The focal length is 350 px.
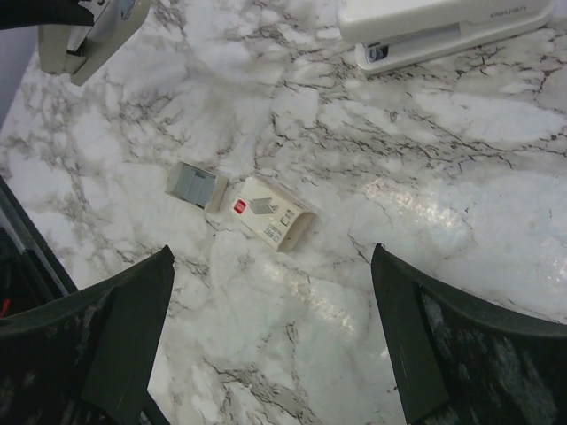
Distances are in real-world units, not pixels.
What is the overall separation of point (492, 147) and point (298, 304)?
0.145m

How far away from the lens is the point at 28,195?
0.469 m

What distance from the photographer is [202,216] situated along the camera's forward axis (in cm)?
28.6

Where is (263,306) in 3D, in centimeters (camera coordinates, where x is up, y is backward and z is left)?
(-6.4, -24.0, 1.5)

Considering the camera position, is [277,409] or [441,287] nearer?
[441,287]

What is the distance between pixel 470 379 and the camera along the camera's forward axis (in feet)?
0.231

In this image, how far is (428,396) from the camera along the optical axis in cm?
9.2

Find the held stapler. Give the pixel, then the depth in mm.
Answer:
[84, 41], 278 mm

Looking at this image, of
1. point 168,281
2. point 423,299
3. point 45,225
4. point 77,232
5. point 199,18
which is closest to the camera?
point 423,299

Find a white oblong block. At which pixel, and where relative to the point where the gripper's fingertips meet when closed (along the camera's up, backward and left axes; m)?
(434, 27), offset (0.118, -0.031, -0.084)

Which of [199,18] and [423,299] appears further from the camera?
[199,18]

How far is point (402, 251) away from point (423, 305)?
0.107 meters

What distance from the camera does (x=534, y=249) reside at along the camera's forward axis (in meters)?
0.165

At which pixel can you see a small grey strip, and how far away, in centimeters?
[197, 184], 27.9 centimeters

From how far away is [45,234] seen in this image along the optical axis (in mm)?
425

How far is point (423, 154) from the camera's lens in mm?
201

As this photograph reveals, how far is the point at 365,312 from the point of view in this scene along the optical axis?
20.2 centimetres

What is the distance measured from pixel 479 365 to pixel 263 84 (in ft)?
0.835

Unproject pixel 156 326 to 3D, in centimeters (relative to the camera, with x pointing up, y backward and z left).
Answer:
(-4.2, -12.9, 4.8)

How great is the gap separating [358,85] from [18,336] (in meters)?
0.223
